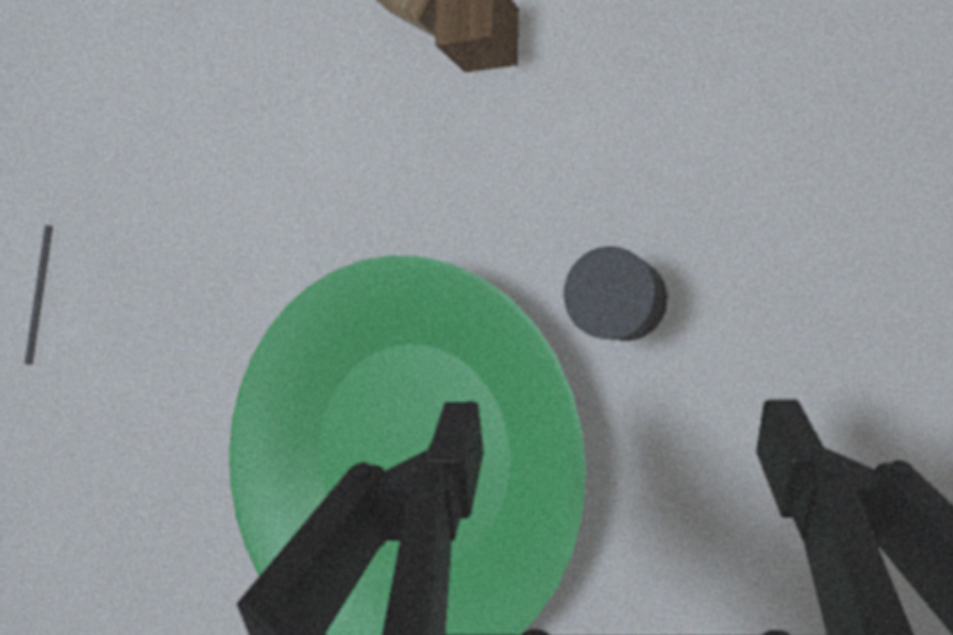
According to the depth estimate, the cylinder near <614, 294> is 213 millimeters from the camera.
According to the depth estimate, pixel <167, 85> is 329 millimeters from the camera.
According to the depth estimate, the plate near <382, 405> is 269 millimeters from the camera.
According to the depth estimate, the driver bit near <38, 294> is 349 millimeters from the camera.
